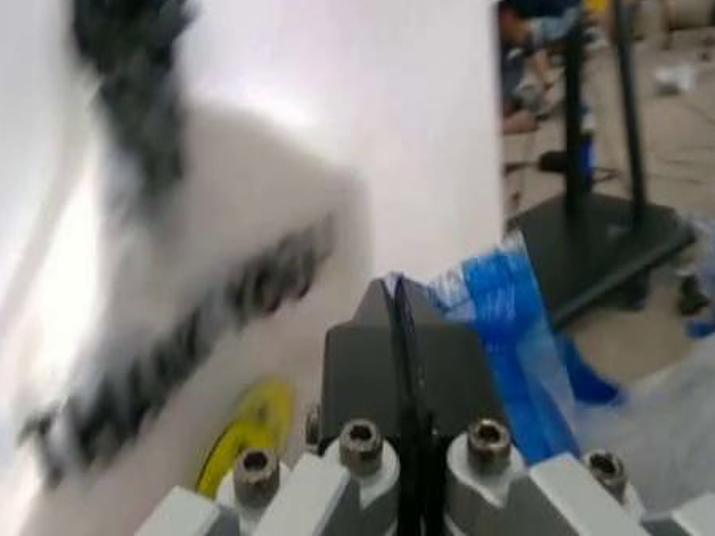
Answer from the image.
In this picture, how far from the camera is the surface at (8, 158)?
=> 0.273 meters.
Which object, the surface at (91, 64) or the surface at (24, 508), has more distance to the camera?
=> The surface at (91, 64).
What is the depth value of the surface at (233, 32)?
=> 0.373 meters.
From this vantage point, how far off is the surface at (214, 457)?
=> 0.334 meters.
How far off is the surface at (386, 113) from the surface at (214, 457)?
=> 0.294 meters.
How much farther from the viewer is the surface at (386, 113) than the surface at (32, 67)?
=> 0.225 meters.
Please compute the straight-line distance between the surface at (91, 64) and the surface at (233, 32).
=> 0.106 meters.
